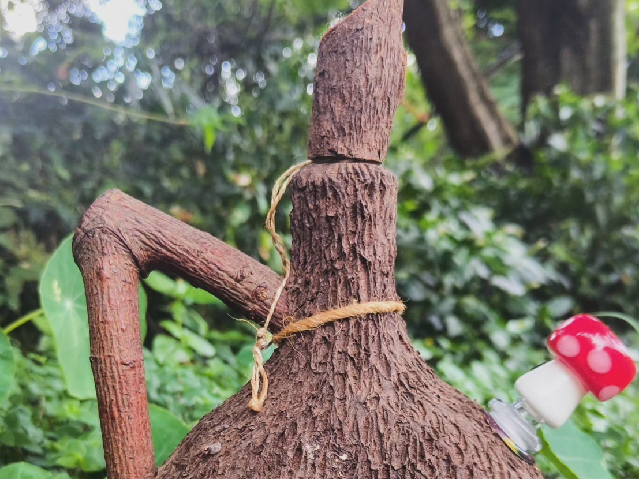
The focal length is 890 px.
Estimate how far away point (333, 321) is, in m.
0.361
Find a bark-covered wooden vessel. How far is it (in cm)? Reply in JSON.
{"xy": [331, 471], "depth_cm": 34.3}
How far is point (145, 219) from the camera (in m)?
0.363
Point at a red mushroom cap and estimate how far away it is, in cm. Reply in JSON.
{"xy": [593, 355], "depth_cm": 34.9}
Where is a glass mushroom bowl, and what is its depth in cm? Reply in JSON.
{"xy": [564, 382], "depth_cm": 35.8}
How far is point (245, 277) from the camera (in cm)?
36.9
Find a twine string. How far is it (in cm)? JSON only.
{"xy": [307, 321], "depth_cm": 36.1}
